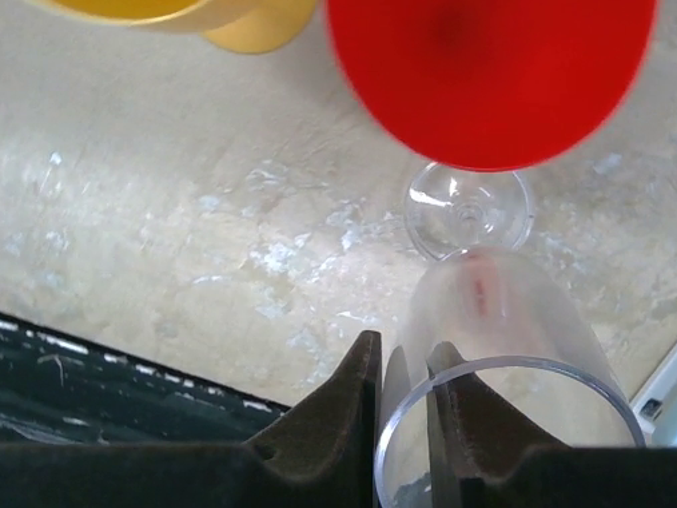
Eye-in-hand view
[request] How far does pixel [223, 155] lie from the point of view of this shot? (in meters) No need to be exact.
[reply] 0.32 meters
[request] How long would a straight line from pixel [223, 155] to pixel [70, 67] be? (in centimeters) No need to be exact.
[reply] 9 centimeters
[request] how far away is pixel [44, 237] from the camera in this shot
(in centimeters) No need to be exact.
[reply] 34 centimeters
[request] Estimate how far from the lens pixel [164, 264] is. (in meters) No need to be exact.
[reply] 0.34 meters
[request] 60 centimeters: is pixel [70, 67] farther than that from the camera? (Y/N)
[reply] N
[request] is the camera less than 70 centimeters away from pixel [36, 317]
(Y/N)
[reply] Y
